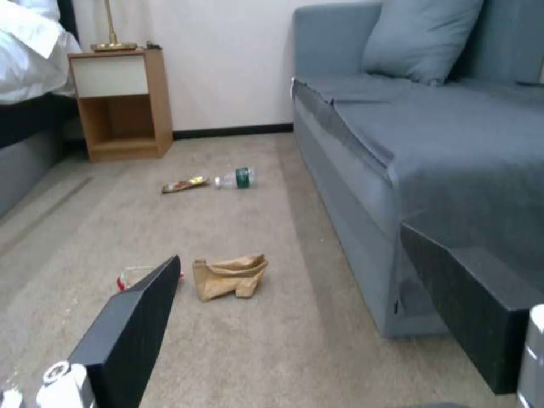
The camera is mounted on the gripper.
(1) Tell me the distance from the viewpoint to the surface at (98,76).
[a] 0.35 m [b] 1.43 m [c] 0.70 m [d] 0.17 m
Solution: [b] 1.43 m
(2) I'd like the distance from the camera to the surface at (411,304).
[a] 0.47 m [b] 0.83 m
Solution: [a] 0.47 m
(3) What's the depth of the surface at (314,63) in this frame?
[a] 3.43 m [b] 1.61 m
Solution: [b] 1.61 m
(4) At what distance from the camera does the surface at (65,232) appear?
[a] 0.97 m [b] 0.20 m [c] 0.44 m [d] 0.09 m
Solution: [a] 0.97 m
(5) Checking: how far is the surface at (88,30) from my camera right now?
[a] 3.27 m [b] 0.83 m [c] 1.65 m
Solution: [c] 1.65 m
(6) Is the separation between the surface at (130,151) and the camera under 3.3 m?
[a] Yes [b] No
Solution: [a] Yes
(7) In three-dimensional space, how far apart are the surface at (419,216) and the surface at (65,232)?
[a] 1.10 m [b] 0.61 m [c] 0.19 m [d] 0.34 m
Solution: [a] 1.10 m
